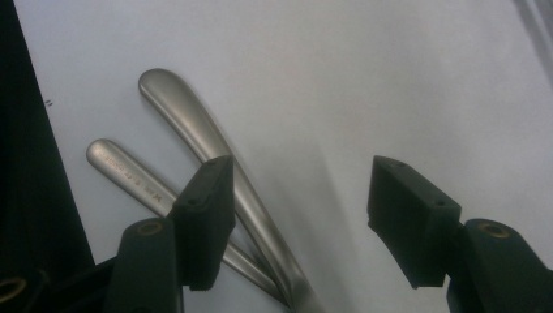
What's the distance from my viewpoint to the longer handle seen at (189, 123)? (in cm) about 12.2 centimetres
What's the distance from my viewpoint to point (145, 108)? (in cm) about 12.7 centimetres
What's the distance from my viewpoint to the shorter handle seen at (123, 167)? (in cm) about 12.0 centimetres
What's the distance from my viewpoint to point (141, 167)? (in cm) about 12.2 centimetres
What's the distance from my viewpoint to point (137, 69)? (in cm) about 12.8 centimetres
